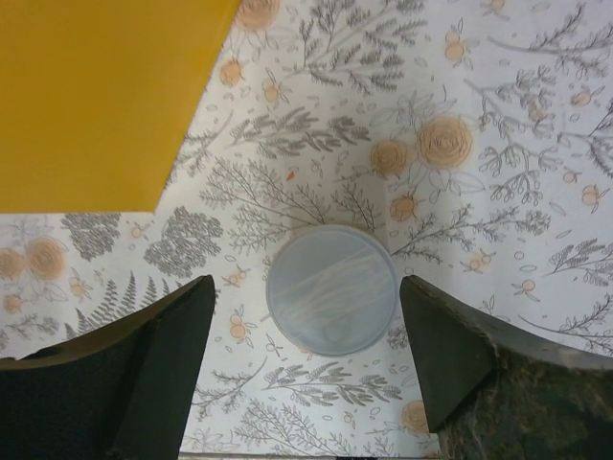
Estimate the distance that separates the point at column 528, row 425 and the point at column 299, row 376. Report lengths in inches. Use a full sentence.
The distance of the point at column 528, row 425 from the point at column 299, row 376 is about 10.2in.

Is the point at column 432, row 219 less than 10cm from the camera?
no

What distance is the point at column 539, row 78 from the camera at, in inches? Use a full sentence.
The depth of the point at column 539, row 78 is 10.3in.

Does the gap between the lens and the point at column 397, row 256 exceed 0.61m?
no

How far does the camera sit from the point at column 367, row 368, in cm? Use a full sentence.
The depth of the point at column 367, row 368 is 29.6cm.

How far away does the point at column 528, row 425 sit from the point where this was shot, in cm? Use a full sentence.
In camera coordinates, the point at column 528, row 425 has a depth of 6.5cm.

